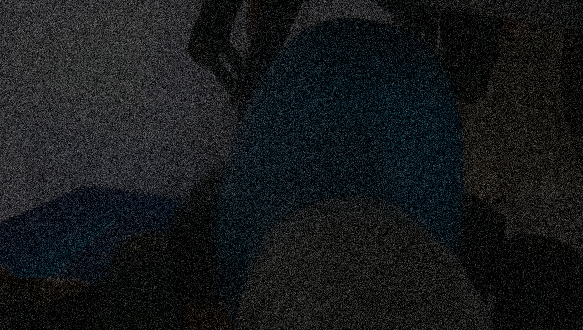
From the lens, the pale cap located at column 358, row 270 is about five centimetres away.
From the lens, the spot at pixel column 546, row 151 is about forty centimetres away.
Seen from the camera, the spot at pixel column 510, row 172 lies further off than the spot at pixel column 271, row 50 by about twenty-eight centimetres.
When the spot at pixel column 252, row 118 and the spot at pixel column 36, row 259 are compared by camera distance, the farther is the spot at pixel column 36, row 259.
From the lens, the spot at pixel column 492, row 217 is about eight centimetres away.
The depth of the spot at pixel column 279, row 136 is seven centimetres.
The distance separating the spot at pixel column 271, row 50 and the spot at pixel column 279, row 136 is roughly nine centimetres.
